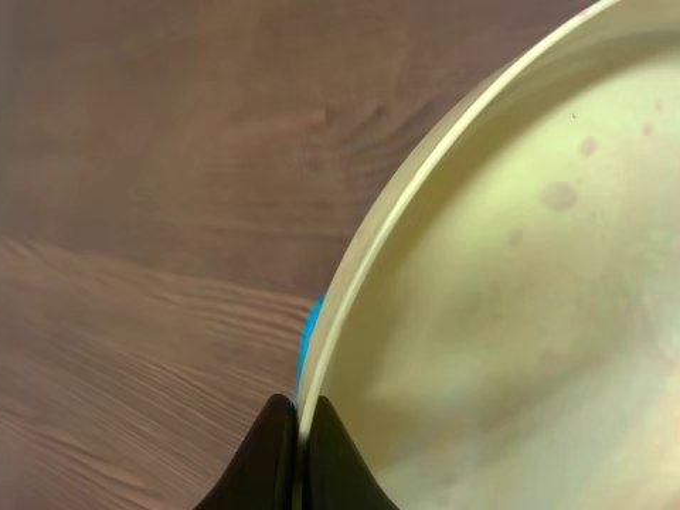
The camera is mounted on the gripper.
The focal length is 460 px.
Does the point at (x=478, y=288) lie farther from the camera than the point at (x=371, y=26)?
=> No
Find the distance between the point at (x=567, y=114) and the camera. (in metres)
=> 0.107
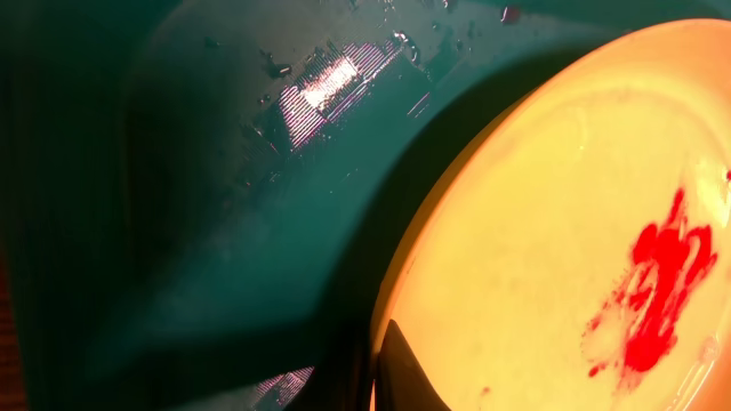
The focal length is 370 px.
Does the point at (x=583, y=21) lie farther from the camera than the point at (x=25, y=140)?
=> Yes
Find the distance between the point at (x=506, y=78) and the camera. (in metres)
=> 0.094
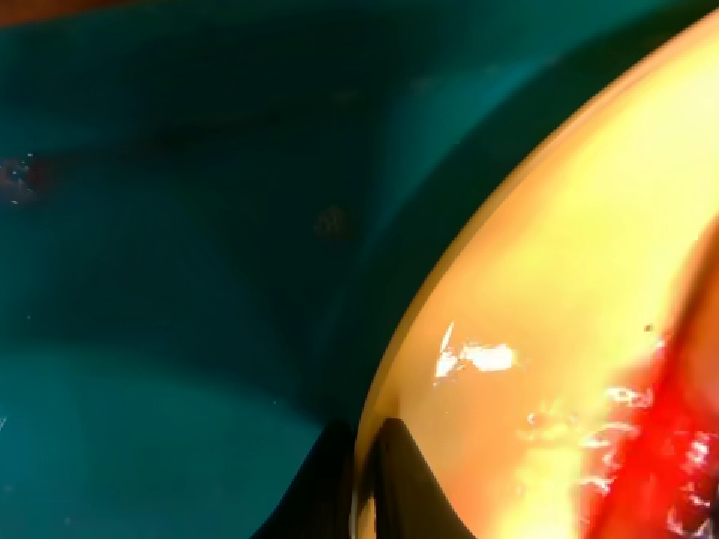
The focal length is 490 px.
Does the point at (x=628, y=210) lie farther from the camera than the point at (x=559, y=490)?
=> No
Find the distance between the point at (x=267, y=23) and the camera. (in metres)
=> 0.071
